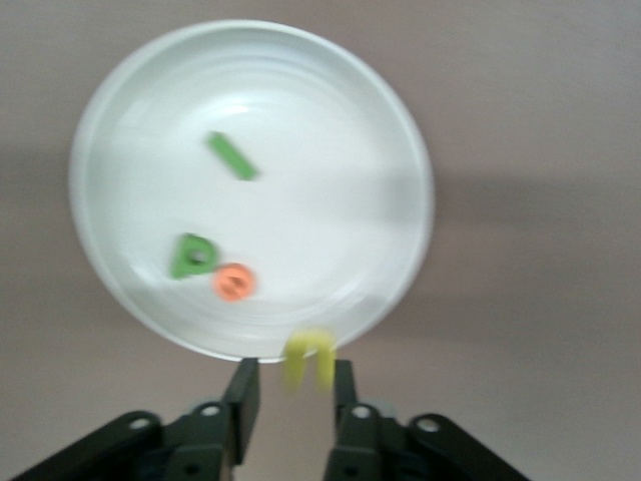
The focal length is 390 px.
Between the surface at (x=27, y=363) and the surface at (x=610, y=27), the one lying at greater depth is the surface at (x=27, y=363).
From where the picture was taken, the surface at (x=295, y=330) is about 264 mm away.
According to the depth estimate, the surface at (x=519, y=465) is 324 mm from the camera.
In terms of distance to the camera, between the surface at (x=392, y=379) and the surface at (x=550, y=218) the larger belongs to the surface at (x=392, y=379).
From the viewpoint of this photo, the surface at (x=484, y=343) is 282 mm away.
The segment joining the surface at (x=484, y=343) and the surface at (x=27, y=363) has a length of 334 mm.
